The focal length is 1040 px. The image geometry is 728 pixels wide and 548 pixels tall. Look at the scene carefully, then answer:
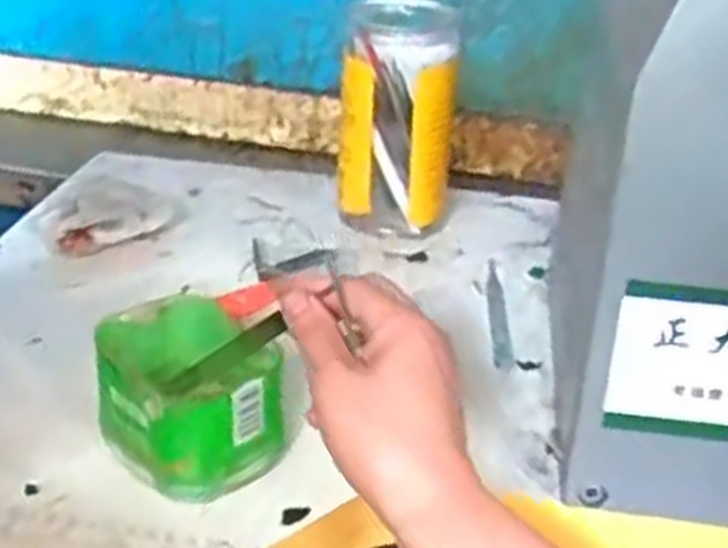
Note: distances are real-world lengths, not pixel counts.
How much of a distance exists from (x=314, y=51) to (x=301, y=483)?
2.141 feet

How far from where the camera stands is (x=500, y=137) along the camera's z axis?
1084 mm

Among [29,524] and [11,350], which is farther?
[11,350]

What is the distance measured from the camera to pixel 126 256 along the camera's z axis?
773 mm

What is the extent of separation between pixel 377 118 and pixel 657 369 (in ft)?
1.16

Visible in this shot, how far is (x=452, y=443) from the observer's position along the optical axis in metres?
0.44

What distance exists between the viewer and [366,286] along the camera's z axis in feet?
1.60

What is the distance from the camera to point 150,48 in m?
1.14

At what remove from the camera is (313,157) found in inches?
44.38

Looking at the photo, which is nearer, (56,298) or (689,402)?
(689,402)

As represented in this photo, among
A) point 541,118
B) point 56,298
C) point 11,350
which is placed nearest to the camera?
point 11,350

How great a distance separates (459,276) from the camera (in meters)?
0.76

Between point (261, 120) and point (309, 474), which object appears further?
point (261, 120)

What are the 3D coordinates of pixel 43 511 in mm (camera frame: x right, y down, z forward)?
(-156, 115, 506)

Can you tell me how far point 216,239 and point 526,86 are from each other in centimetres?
42.1

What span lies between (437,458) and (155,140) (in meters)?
0.79

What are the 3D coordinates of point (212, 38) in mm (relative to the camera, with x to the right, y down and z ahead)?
(-163, -252, 1113)

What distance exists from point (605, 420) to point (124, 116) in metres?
0.79

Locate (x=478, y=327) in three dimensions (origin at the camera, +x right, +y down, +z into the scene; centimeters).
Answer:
(7.5, 3.5, 68.6)

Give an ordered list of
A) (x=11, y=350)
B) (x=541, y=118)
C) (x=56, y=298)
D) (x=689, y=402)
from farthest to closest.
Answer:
(x=541, y=118) > (x=56, y=298) > (x=11, y=350) > (x=689, y=402)

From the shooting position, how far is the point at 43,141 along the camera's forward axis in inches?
44.11

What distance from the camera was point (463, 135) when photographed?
3.559 feet
